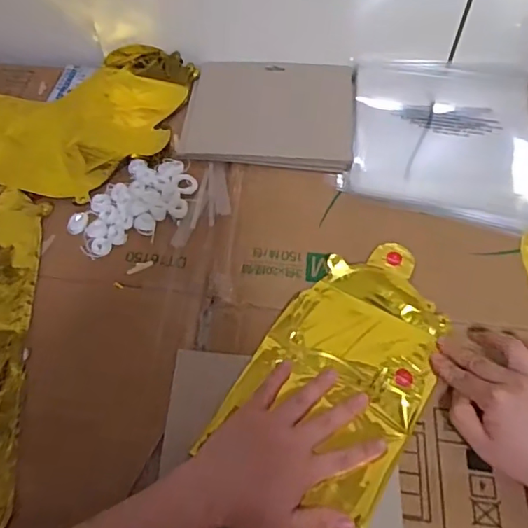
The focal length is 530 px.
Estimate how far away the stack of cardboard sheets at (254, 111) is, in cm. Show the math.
Opposite edges: (185, 111), (354, 123)
Physical span ≈ 21.1 cm
Span in the image = √((354 - 185)² + (123 - 111)²) = 169 px
Distance = focal length × physical span / span in the image = 530 × 21.1 / 169 = 66.2 cm
